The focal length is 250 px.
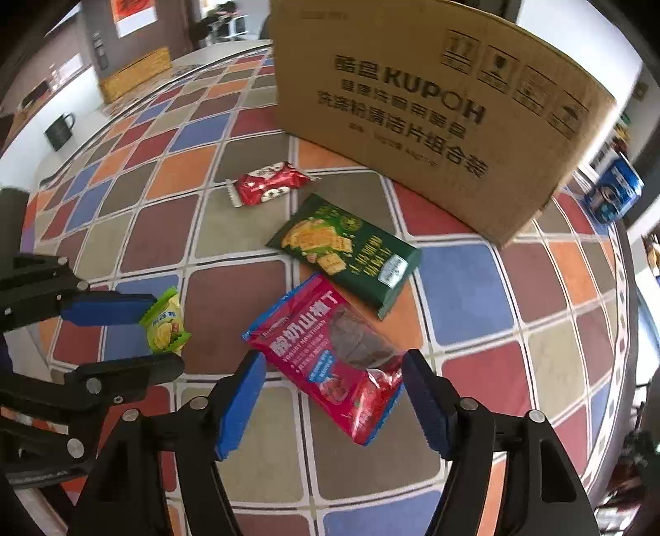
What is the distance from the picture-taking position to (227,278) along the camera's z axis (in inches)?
5.88

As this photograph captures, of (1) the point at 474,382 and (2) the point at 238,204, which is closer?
(1) the point at 474,382

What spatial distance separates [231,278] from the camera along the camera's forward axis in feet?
0.490

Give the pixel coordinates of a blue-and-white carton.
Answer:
(615,193)

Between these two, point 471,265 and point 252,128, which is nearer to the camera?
point 471,265

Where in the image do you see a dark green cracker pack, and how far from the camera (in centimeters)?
[346,251], 14.7 centimeters

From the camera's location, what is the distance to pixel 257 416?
0.116m

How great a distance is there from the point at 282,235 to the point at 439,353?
119mm

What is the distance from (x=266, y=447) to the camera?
0.109 meters

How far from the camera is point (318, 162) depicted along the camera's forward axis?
198mm

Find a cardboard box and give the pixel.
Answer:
[433, 106]

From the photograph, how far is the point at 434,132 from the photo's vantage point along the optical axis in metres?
0.130

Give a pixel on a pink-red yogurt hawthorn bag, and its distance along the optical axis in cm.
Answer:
(334, 358), 11.6 cm

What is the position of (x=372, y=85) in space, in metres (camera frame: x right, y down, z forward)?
(0.025, -0.128, 0.125)

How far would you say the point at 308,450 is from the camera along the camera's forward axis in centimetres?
11.0

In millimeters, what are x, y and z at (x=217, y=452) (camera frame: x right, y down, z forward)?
(-34, 49, 56)

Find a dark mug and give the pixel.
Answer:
(59,130)

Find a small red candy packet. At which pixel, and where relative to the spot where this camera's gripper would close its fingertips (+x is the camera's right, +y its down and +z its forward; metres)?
(267, 185), offset (-0.047, -0.105, 0.035)

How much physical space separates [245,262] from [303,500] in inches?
5.72

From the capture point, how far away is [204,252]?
15.7cm

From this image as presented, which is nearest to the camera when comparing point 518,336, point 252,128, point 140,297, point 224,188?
point 140,297

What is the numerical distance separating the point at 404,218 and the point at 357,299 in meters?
0.073

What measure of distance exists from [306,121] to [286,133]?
0.040 metres
